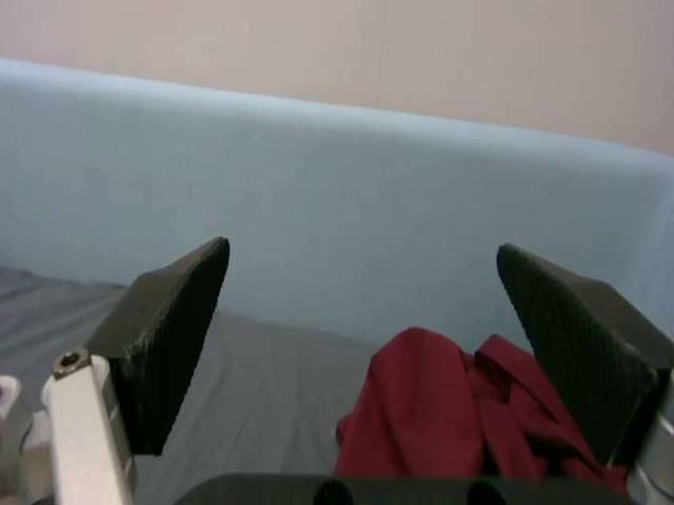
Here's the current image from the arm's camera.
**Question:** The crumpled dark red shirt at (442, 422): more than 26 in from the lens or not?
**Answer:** no

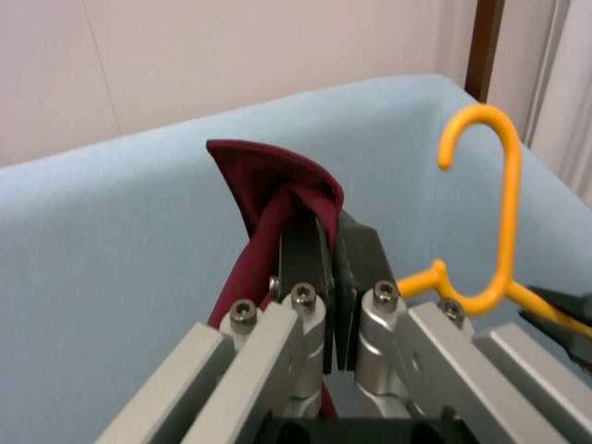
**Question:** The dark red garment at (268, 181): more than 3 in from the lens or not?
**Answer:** yes

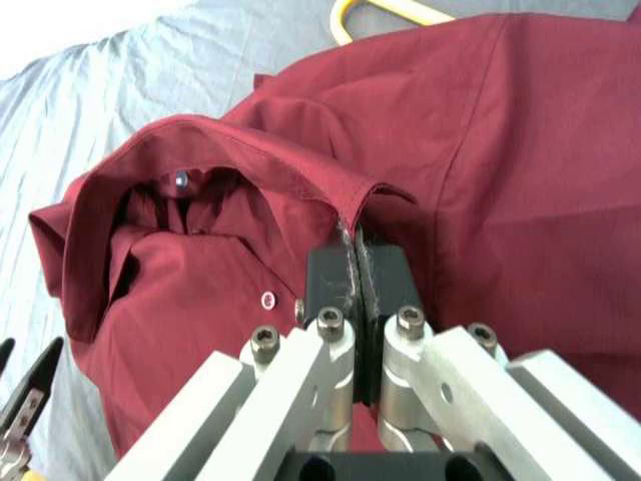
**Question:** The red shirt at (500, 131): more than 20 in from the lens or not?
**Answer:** no

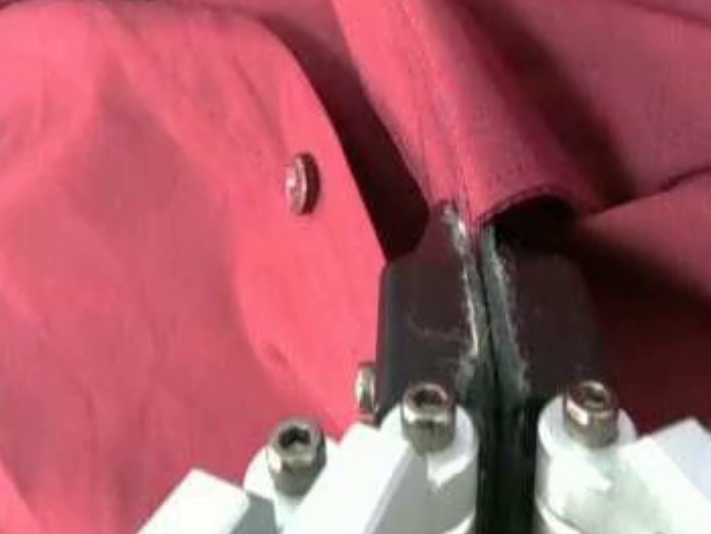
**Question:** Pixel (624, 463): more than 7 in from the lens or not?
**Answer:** no

